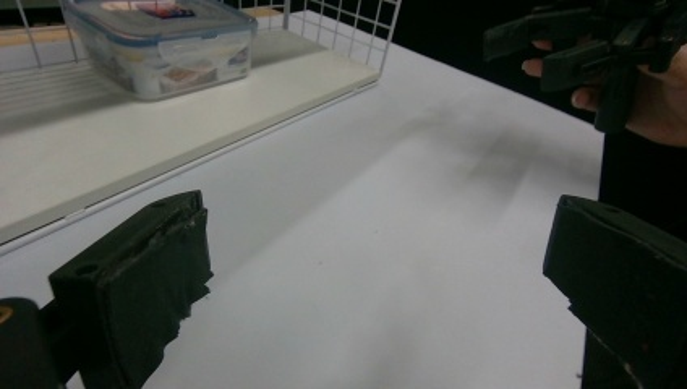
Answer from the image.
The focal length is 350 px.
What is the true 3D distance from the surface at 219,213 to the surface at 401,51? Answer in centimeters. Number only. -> 43.8
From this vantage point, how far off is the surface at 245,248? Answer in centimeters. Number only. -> 20.0
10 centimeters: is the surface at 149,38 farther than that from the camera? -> Yes.
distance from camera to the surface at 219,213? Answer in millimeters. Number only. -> 217
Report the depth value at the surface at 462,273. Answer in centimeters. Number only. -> 21.9
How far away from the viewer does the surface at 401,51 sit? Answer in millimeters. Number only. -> 547
